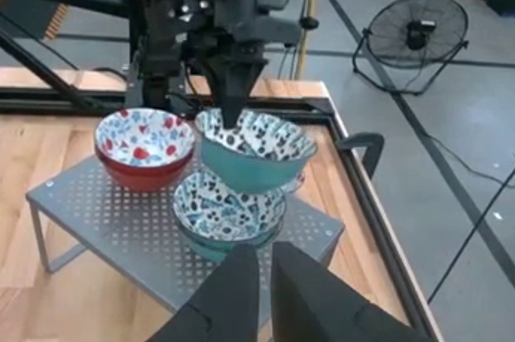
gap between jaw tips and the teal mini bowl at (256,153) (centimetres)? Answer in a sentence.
The separation between the fingertips and the teal mini bowl at (256,153) measures 39.7 centimetres.
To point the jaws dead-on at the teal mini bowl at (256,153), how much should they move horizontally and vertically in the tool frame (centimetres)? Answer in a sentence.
The sideways and vertical offset from the gripper's axis to the teal mini bowl at (256,153) is 2.6 centimetres right and 9.6 centimetres down.
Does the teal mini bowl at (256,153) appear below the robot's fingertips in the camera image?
No.
